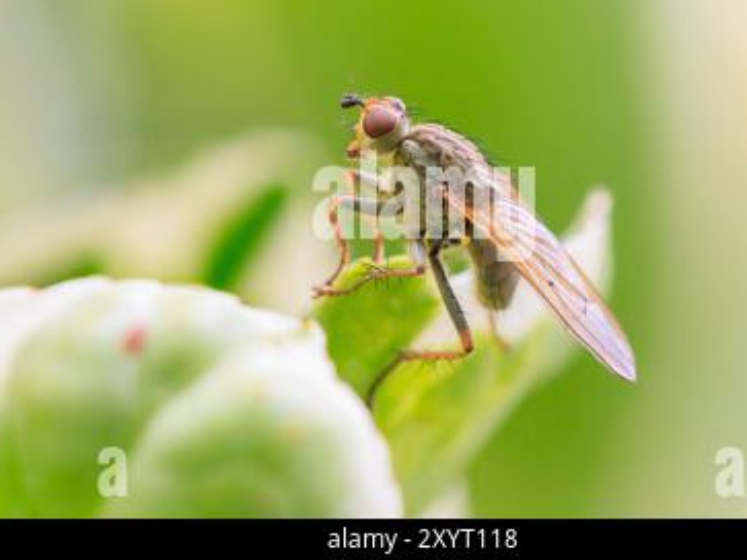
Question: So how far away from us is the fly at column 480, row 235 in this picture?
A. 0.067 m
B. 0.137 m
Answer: A.

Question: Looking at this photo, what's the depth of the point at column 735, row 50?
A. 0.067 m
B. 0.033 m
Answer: A.

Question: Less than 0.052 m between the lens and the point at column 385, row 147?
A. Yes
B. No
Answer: B.

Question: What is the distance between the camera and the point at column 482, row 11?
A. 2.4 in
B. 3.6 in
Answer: A.

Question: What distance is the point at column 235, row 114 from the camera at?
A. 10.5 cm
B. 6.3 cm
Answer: B.

